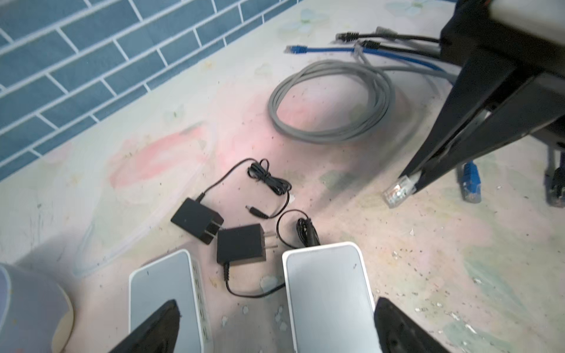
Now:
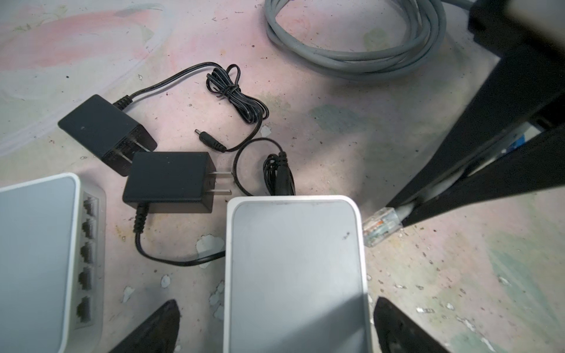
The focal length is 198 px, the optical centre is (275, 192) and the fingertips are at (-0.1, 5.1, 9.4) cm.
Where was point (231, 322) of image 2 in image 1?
[295, 331]
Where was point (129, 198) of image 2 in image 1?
[220, 260]
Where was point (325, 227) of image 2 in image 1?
[339, 263]
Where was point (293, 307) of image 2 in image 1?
[329, 316]
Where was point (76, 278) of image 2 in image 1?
[199, 312]
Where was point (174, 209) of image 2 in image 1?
[243, 262]
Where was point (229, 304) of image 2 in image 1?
[293, 319]
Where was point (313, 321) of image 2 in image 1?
[343, 324]
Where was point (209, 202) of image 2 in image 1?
[264, 254]
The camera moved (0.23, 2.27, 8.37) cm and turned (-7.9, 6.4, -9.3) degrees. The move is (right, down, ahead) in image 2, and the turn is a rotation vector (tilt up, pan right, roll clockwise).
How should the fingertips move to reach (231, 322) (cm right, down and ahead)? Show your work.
Same point in image 1: (295, 331)
Lens distortion: small, but non-square pixels can throw off triangulation
Depth ≈ 9.3 cm
Right of the camera ≈ -2.0 cm
Down from the camera ≈ 5.7 cm
Offset = (right, down, depth) − fingertips = (-2.0, 5.7, 9.3) − (-0.1, 5.1, 9.4) = (-1.9, 0.6, -0.1) cm
Between the fingers? yes
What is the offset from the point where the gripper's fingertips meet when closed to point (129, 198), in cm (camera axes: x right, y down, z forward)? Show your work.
Same point in image 1: (220, 260)
Lens distortion: small
Corrected for the turn = (220, 260) rotated by (7.9, -6.4, 9.3) degrees = (189, 221)
Shift in x = 189 − 129 = 60 px
Pixels from centre = 189 − 275 = -86 px
Depth = (focal length × move right − pixels from centre × move ahead) ÷ shift = (198 × 0.23 − (-86) × 8.37) ÷ 60 = (45.54 − (-719.82)) ÷ 60 = 765.36 ÷ 60 = 12.8 cm
Right of the camera = (x − centre x) × depth ÷ focal length = (129 − 275) × 12.8 ÷ 198 = -9.4 cm
Down from the camera = (y − centre y) × depth ÷ focal length = (198 − 192) × 12.8 ÷ 198 = 0.4 cm
Offset = (right, down, depth) − fingertips = (-9.4, 0.4, 12.8) − (-0.1, 5.1, 9.4) = (-9.3, -4.7, 3.4) cm
Between the fingers? no
